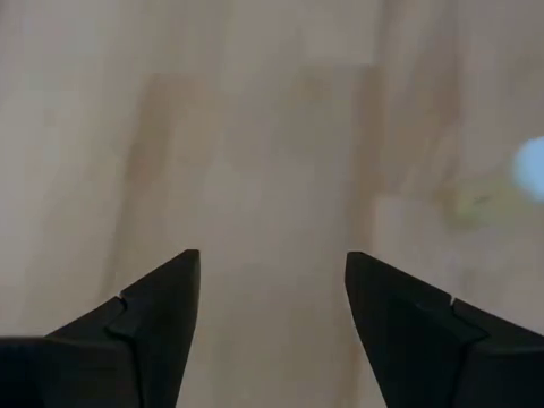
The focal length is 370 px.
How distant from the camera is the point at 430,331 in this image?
69 millimetres

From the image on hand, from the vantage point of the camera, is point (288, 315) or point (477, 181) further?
point (477, 181)

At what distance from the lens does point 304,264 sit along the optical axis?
0.626 ft

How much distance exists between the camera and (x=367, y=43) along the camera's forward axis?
226mm

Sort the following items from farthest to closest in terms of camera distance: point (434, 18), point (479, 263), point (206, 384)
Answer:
point (434, 18), point (479, 263), point (206, 384)

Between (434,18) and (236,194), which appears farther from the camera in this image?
(434,18)

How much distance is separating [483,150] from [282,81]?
0.119 metres

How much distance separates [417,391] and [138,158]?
6.86 inches

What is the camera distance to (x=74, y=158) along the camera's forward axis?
0.197 m

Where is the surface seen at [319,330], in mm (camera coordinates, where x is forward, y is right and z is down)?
(183, 23, 63)

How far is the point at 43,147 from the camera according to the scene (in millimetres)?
197

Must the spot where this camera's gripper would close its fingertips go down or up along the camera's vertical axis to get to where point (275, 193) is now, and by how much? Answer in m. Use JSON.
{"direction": "up", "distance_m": 0.026}

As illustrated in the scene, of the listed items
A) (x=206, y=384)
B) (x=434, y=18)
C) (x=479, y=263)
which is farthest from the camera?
(x=434, y=18)

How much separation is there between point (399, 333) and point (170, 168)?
0.153 meters

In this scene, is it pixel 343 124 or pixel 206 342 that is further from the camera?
pixel 343 124

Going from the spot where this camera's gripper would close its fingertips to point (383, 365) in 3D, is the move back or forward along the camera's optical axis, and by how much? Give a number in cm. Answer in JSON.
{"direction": "back", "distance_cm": 2.3}

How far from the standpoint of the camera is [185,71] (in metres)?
0.215

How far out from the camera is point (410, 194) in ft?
0.668

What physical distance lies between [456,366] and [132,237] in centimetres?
16.4

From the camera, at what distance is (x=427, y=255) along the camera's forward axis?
0.643 feet

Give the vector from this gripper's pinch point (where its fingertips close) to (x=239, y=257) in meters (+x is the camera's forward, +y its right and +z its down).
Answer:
(0.080, -0.019, 0.007)

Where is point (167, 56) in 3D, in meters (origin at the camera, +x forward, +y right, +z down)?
(0.217, -0.063, -0.089)

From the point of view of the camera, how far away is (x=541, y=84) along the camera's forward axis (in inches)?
8.86

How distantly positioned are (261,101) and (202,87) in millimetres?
35

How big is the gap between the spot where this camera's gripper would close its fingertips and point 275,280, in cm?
8.0

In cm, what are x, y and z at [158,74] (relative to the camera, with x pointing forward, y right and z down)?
(21.3, -6.8, -7.7)

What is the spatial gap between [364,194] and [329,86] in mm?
67
